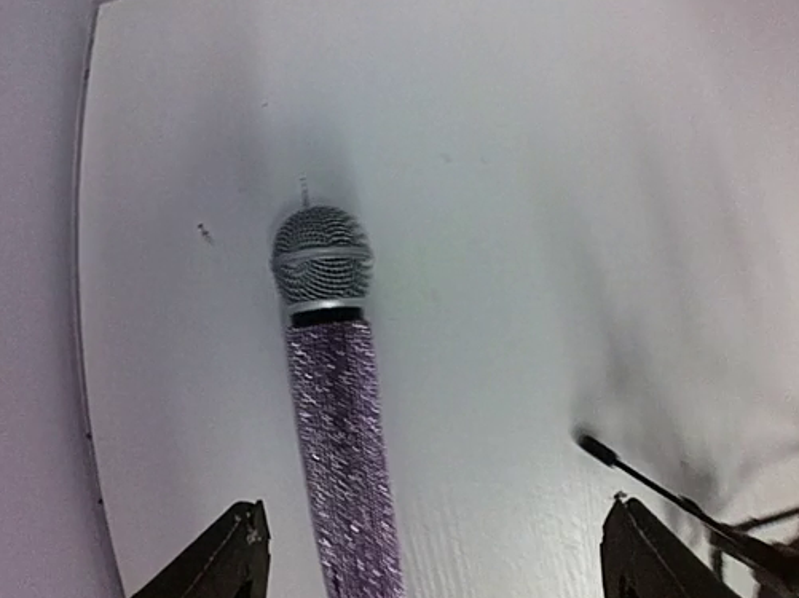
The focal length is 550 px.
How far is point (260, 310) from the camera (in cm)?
28.6
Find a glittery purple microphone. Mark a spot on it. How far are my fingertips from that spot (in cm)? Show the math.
Where the fingertips would meet: pixel (436, 535), depth ≈ 9.3 cm
Glittery purple microphone: pixel (319, 251), depth ≈ 24.2 cm
Forward = object depth − fingertip depth = 24.2 − 9.3 = 14.9 cm
Right of the fingertips ≈ -5.3 cm
Down from the fingertips ≈ -5.4 cm
Total distance = √(forward² + right² + down²) = √(14.9² + (-5.3)² + (-5.4)²) = 16.7 cm
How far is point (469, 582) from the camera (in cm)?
25.8
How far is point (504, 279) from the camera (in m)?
0.291
